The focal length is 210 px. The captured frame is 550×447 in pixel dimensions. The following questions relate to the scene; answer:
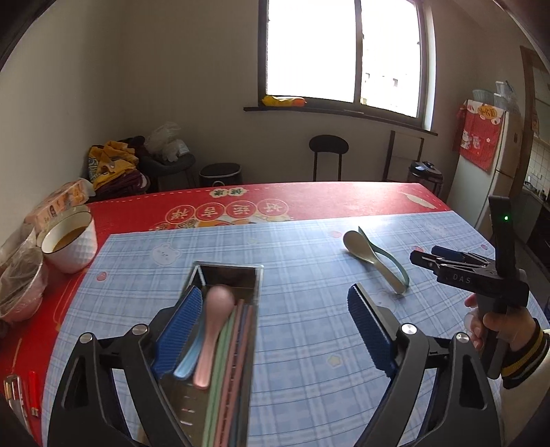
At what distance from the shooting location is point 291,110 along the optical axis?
110.6 cm

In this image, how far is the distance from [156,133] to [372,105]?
4.773ft

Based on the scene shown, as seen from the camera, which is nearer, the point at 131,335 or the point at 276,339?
the point at 131,335

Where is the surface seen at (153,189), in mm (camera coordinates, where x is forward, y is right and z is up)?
(909, -589, 194)

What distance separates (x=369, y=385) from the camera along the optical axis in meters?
0.168

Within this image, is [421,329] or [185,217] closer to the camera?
[421,329]

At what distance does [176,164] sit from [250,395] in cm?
103.5

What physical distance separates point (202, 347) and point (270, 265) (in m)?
0.167

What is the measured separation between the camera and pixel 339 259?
1.130 ft

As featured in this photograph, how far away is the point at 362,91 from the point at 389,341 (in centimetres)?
164.9

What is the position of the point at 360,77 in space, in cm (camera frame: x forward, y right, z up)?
(112.6, 61.9, 107.8)

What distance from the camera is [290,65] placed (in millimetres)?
1060

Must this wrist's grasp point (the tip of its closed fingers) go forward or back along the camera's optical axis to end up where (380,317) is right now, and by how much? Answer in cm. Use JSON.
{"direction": "back", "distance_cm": 5.3}

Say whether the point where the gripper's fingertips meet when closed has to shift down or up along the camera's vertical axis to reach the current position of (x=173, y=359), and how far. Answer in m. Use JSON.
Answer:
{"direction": "down", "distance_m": 0.020}

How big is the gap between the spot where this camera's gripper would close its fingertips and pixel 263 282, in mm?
180

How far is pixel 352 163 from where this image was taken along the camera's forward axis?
1353 mm

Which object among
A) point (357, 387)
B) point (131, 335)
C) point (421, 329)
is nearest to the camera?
point (131, 335)

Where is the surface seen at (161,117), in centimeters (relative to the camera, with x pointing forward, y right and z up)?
(99.8, -65.8, 66.0)

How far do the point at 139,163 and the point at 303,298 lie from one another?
952mm

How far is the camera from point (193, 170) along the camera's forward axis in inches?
47.46

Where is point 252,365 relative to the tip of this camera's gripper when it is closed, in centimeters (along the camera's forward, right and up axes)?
(6.3, -2.2, -11.2)

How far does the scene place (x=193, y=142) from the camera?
112.5 cm

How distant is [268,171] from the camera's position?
1.302 meters

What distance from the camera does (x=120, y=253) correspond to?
0.341m

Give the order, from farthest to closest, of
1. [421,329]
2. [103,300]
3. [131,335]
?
[103,300] > [421,329] > [131,335]

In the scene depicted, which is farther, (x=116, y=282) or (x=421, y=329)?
(x=116, y=282)

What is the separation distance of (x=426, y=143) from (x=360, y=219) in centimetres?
153.3
